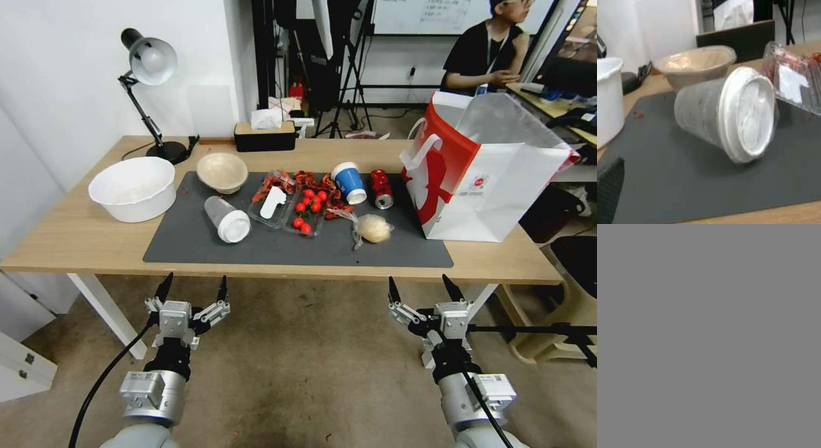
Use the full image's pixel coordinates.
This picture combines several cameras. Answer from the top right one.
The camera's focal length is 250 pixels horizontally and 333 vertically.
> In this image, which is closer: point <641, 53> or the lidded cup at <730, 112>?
The lidded cup at <730, 112>
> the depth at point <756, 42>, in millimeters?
Roughly 734 mm
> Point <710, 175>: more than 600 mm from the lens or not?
No
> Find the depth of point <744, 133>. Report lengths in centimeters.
Roughly 28.4 cm
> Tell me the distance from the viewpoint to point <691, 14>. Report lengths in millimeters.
Roughly 766 mm
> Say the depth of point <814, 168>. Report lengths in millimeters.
Roughly 283 mm
